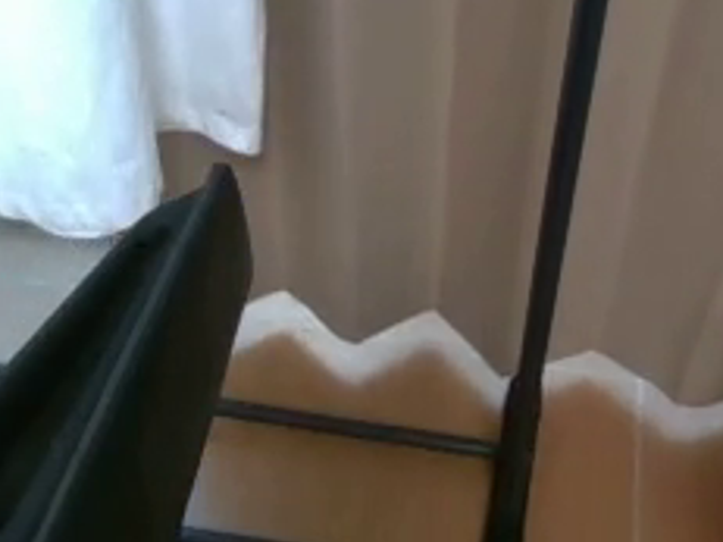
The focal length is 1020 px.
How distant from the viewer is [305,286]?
1.168m

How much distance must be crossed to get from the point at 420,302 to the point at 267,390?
0.199 meters

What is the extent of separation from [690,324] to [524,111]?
29.8cm

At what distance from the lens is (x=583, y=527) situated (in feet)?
3.374

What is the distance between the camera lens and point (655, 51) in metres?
0.937

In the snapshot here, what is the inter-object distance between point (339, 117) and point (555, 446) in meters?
0.434

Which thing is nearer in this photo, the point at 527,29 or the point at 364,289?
the point at 527,29

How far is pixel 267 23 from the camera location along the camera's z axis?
3.158 ft

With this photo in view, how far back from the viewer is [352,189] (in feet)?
3.435

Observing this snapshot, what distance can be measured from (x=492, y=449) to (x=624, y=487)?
0.487 ft

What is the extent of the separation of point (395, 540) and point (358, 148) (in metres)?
0.388

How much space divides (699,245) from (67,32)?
2.017 ft

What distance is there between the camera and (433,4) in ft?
3.168

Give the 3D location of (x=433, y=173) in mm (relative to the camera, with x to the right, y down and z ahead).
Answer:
(81, -102, 1088)

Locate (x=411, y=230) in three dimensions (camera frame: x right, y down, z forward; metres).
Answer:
(0.059, -0.043, 1.117)

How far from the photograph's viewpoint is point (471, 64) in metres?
0.997

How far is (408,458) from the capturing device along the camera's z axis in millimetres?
1102

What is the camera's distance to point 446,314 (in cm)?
119.9

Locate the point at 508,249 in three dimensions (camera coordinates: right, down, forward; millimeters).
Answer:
(159, -22, 1073)
